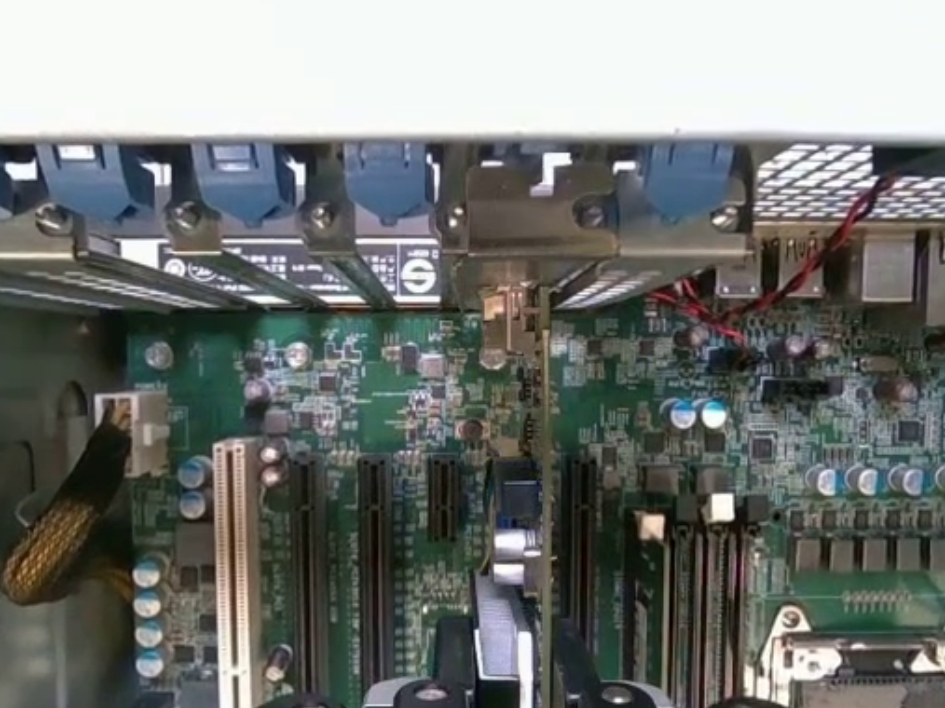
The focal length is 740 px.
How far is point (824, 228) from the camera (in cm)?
18.6
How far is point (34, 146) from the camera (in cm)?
10.6
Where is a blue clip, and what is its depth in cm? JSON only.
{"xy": [388, 174], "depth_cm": 9.8}
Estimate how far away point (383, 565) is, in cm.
22.1
